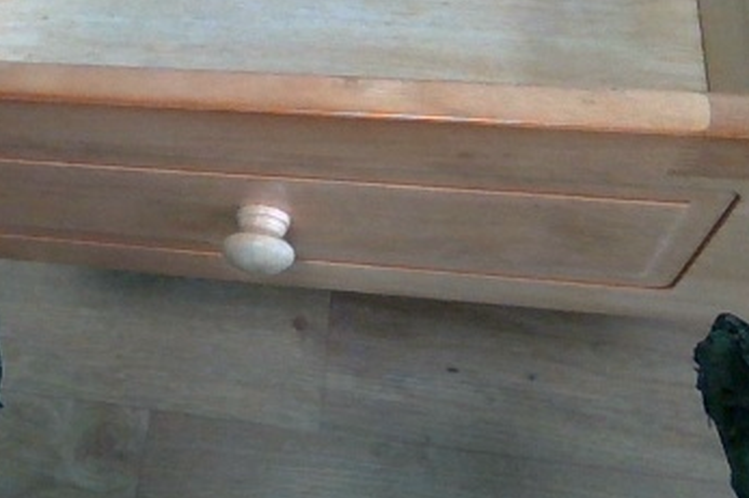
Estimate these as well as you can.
[request] In the direction the gripper is pointing, how far off is the drawer knob at pixel (x=257, y=251), in inches? Tell me briefly.
[reply] 6.2 inches more.
[request] Side of the drawer knob at pixel (x=257, y=251) with respect to the end effector: left or right? Tell me briefly.
[reply] Looks like left.
